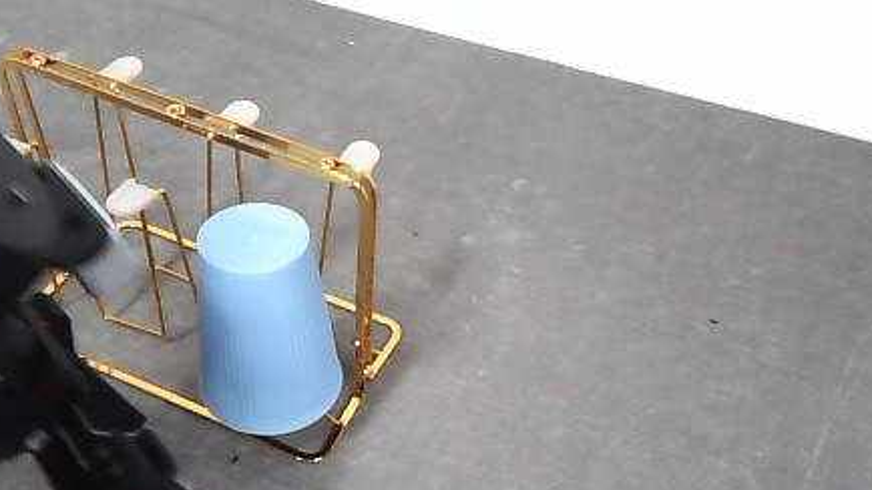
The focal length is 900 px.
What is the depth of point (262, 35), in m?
0.828
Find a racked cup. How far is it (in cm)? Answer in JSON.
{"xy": [268, 322], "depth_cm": 44.5}
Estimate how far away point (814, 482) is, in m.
0.548
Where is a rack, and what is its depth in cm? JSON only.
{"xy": [67, 71], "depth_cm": 50.9}
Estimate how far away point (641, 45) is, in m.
0.805
